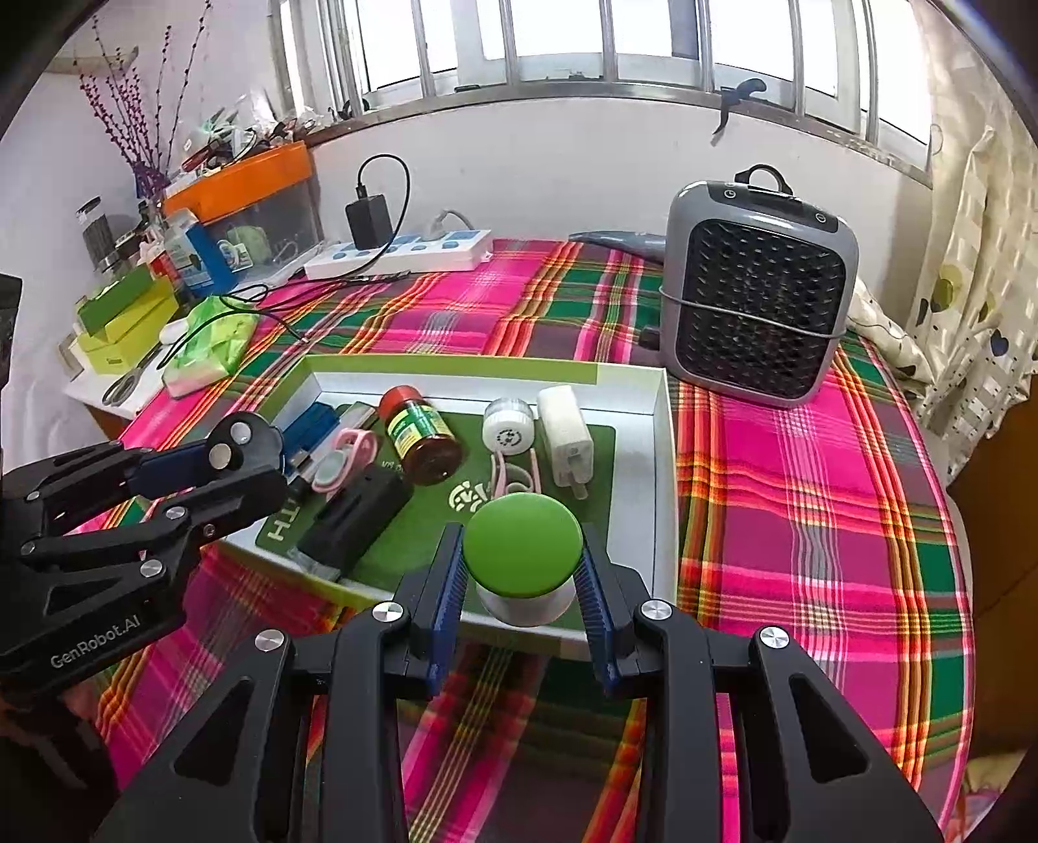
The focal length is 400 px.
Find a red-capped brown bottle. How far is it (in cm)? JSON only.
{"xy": [419, 435], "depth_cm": 18.9}
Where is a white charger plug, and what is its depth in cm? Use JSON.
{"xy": [568, 445], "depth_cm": 17.7}
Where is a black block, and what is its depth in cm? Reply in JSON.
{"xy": [354, 519], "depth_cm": 17.2}
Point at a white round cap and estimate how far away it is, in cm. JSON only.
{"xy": [510, 425], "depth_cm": 20.0}
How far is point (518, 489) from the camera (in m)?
0.186
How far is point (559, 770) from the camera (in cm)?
10.9
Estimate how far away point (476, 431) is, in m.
0.232
